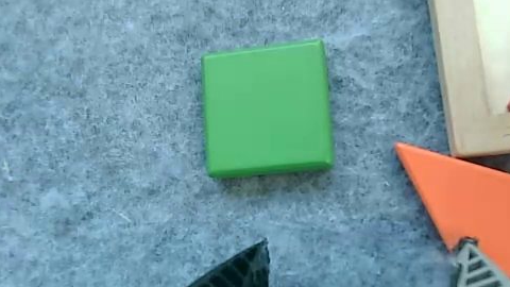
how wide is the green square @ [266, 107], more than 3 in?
no

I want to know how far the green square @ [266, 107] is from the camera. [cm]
Approximately 12.9 cm.

